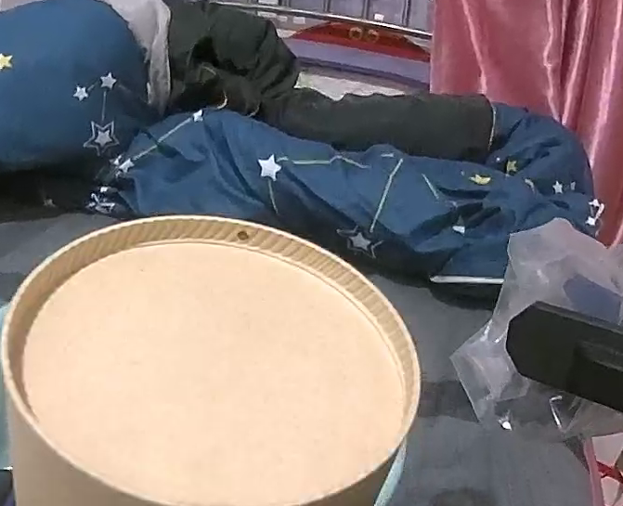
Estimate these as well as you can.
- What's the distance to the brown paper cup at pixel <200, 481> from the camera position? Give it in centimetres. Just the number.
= 5.2
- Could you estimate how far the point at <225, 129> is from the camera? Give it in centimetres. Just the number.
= 70.2
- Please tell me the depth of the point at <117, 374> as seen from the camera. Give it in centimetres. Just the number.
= 6.2
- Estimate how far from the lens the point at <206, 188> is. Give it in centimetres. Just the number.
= 69.6
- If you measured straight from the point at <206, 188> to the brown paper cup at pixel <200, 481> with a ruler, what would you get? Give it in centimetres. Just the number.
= 66.2
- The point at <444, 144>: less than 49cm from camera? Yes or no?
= no
